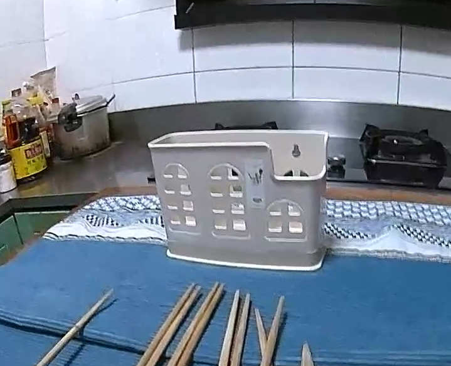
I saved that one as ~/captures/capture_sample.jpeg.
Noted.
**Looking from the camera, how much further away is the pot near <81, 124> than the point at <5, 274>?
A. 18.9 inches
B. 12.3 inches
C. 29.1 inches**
C. 29.1 inches

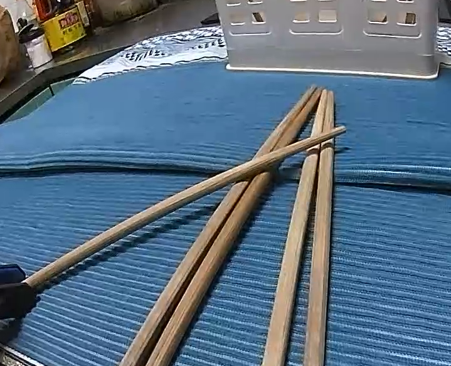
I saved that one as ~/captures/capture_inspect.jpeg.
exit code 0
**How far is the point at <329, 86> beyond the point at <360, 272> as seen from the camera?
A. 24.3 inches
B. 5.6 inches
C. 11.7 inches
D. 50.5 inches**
B. 5.6 inches

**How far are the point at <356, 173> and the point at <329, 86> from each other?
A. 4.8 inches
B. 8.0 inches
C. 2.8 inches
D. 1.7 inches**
A. 4.8 inches

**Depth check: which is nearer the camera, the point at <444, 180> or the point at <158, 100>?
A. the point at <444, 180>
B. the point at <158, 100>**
A. the point at <444, 180>

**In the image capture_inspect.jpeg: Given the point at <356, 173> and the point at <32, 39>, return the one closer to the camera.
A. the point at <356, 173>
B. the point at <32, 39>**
A. the point at <356, 173>

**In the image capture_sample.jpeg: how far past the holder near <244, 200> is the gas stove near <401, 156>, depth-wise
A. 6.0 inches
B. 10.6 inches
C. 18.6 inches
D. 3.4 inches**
C. 18.6 inches

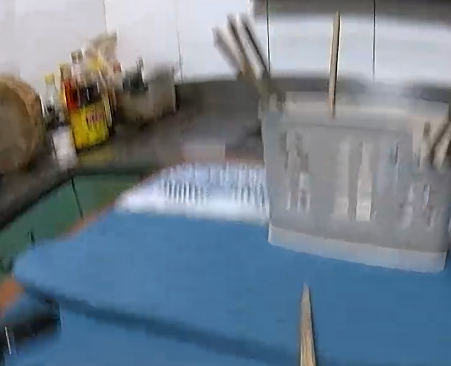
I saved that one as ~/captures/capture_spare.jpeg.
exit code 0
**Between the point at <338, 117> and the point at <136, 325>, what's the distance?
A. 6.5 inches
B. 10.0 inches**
B. 10.0 inches

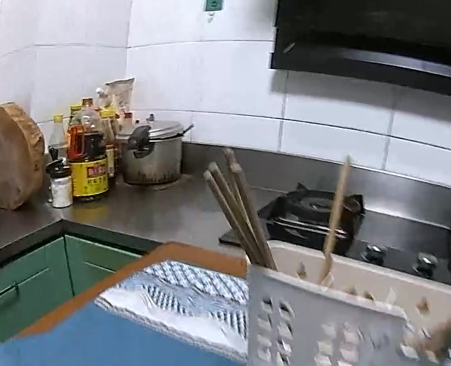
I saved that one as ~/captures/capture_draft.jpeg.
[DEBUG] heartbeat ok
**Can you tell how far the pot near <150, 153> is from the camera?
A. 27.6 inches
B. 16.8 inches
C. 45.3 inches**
C. 45.3 inches

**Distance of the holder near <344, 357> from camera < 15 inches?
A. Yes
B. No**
A. Yes

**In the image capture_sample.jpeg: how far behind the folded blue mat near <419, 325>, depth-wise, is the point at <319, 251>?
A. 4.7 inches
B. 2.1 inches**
A. 4.7 inches

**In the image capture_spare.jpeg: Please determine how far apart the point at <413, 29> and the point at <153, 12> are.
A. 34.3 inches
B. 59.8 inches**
A. 34.3 inches

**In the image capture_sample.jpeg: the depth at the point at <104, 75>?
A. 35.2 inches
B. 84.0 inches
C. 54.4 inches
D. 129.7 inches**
C. 54.4 inches

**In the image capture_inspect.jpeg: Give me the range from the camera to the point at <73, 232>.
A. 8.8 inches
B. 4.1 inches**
A. 8.8 inches

